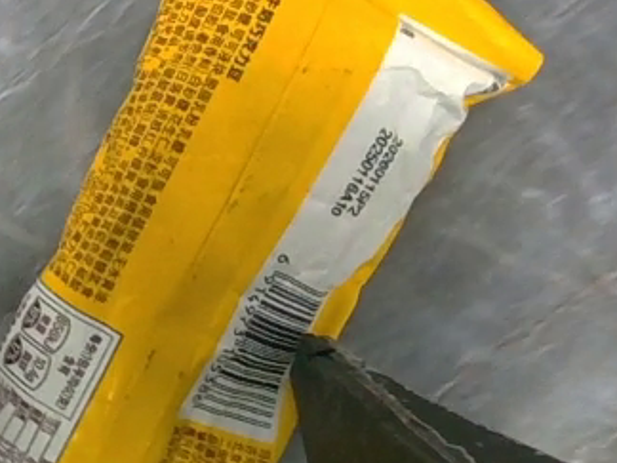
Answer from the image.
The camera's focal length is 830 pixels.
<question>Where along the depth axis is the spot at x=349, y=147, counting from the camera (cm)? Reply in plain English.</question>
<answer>I'd say 13.7cm.</answer>
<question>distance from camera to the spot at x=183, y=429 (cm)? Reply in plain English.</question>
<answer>Close to 13.7cm.</answer>
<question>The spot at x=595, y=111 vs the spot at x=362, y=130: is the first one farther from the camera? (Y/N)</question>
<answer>Y</answer>
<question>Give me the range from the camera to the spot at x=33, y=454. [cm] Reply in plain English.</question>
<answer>Approximately 13.2cm.</answer>
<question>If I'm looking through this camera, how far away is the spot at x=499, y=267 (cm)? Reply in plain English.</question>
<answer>Maybe 15.8cm.</answer>
